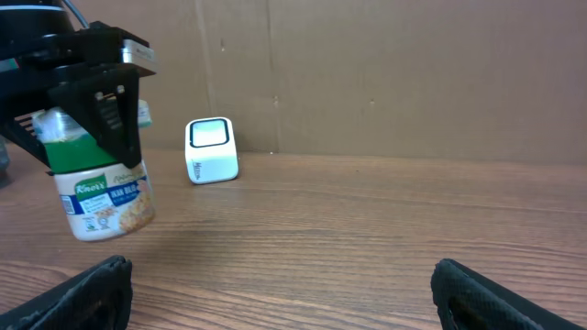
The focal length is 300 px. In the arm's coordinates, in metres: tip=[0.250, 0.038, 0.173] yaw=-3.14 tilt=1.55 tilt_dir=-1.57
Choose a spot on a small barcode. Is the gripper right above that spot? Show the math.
Small barcode: pixel (66, 201)
Going straight down, the gripper lands: below the picture
Gap right in the picture ≈ -0.178 m
Gap up in the picture ≈ 0.122 m
Picture right, in the arm's axes = (cos(yaw), sin(yaw)) = (cos(-3.14), sin(-3.14)) = (-1.000, -0.002)
Picture up, in the arm's axes = (-sin(yaw), cos(yaw)) = (0.002, -1.000)
Move = gap right × picture right + gap up × picture up = -0.178 × (-1.000, -0.002) + 0.122 × (0.002, -1.000) = (0.178, -0.122) m
New position = tip + move = (0.250, 0.038) + (0.178, -0.122) = (0.428, -0.084) m
Distance to move = √(0.178² + (-0.122)²) = 0.216 m
Lined up (within 0.02 m)? 0.216 ≥ 0.02, so no
